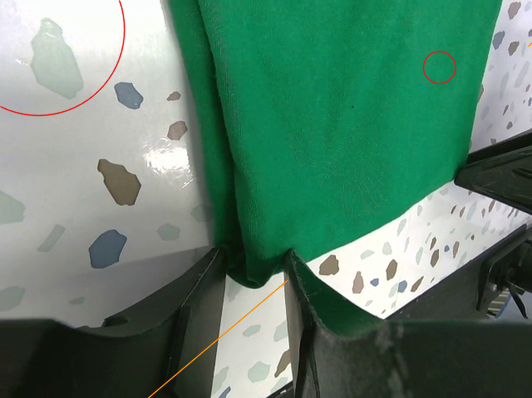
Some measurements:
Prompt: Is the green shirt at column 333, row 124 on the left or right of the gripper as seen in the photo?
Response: right

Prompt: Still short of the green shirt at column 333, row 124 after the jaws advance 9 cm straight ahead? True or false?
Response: false

